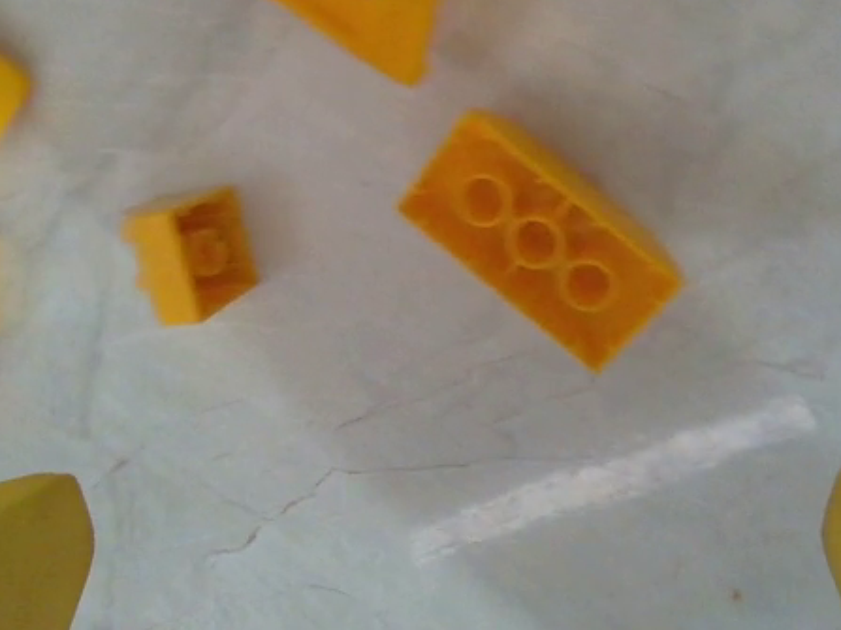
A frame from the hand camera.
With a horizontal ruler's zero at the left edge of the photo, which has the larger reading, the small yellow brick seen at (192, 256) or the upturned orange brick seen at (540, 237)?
The upturned orange brick
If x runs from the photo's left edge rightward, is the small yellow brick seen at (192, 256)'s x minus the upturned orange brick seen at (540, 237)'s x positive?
No
